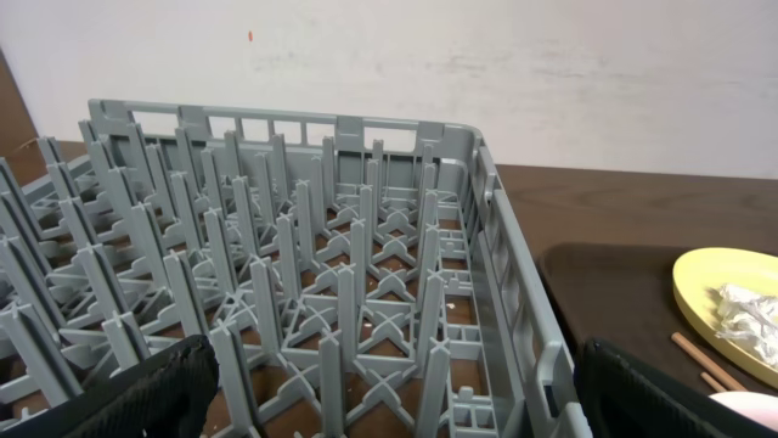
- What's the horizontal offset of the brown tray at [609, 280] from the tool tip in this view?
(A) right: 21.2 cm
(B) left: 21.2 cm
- (A)
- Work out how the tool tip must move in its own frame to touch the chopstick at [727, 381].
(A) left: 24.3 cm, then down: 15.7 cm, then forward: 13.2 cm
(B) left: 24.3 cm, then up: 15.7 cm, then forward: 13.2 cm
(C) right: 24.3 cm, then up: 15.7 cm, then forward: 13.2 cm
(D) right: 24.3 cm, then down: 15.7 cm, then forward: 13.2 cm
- (D)
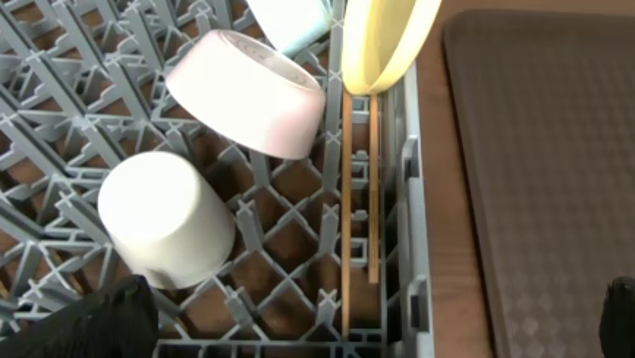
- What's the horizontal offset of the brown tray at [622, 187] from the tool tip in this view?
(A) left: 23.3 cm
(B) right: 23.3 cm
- (B)
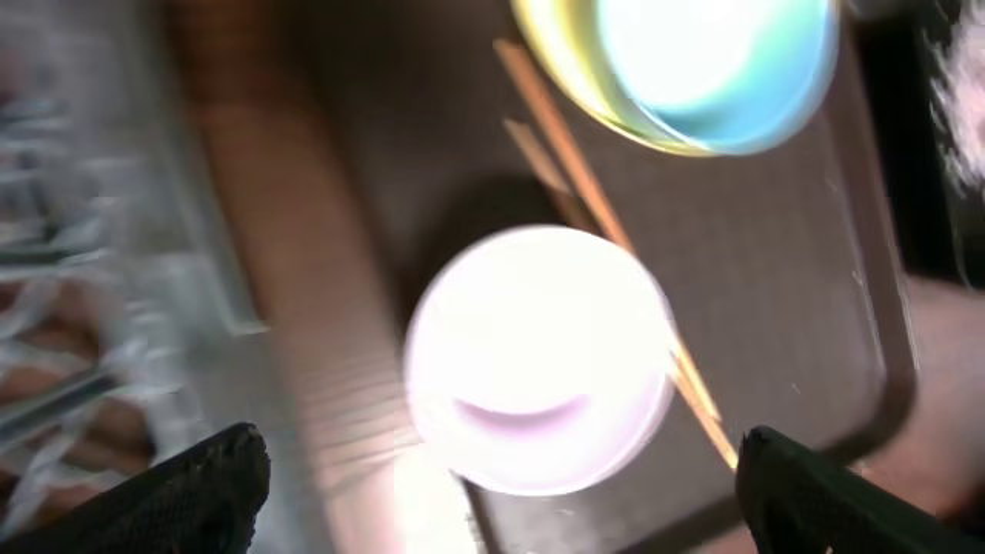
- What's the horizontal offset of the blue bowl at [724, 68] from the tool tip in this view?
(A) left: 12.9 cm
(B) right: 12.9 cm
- (B)
